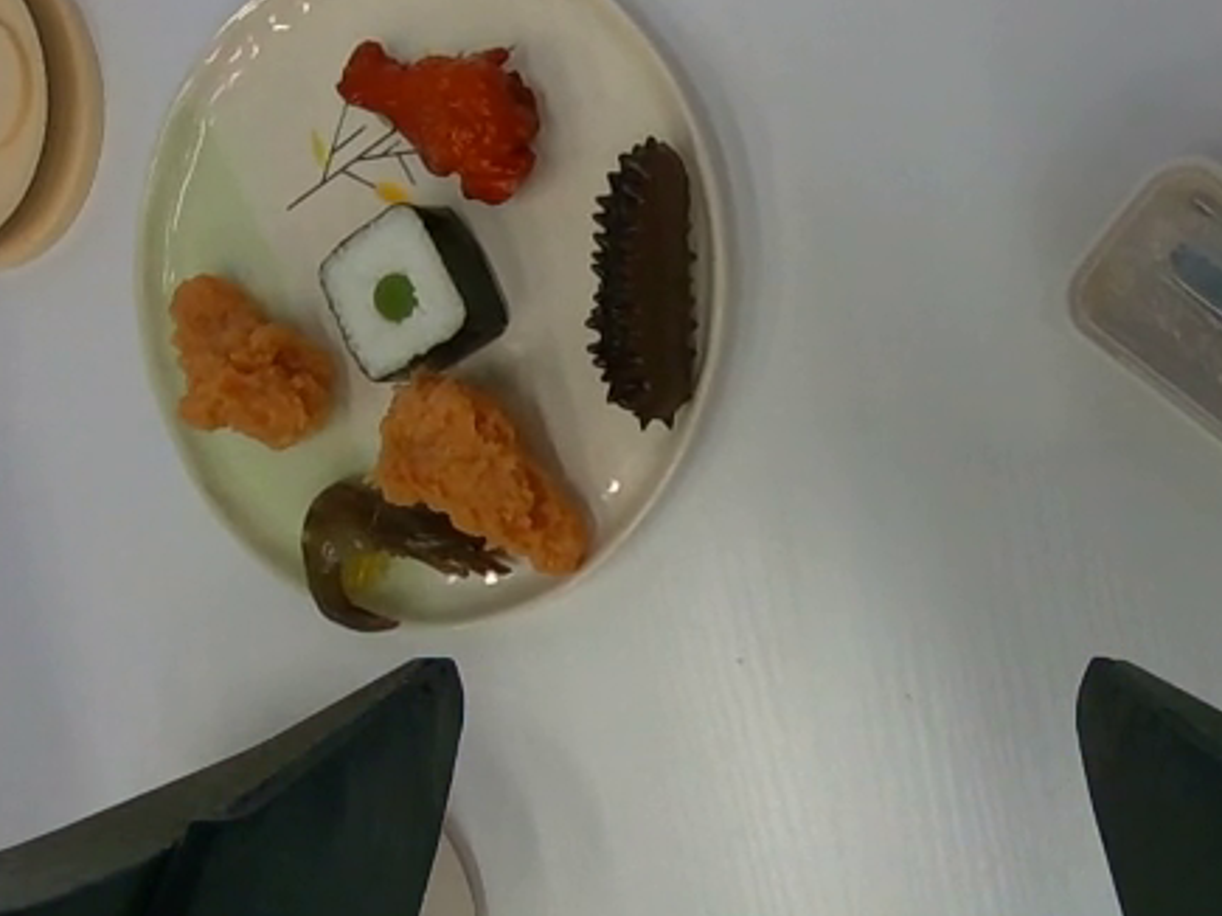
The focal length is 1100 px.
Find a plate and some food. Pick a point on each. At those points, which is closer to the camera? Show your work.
Plate: pixel (265, 181), depth ≈ 35.2 cm
Food: pixel (470, 122), depth ≈ 29.8 cm
Comparison: 29.8 < 35.2
Closer to the camera: food
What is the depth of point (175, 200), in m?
0.362
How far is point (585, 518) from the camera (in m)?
0.327
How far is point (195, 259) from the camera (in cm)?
36.4
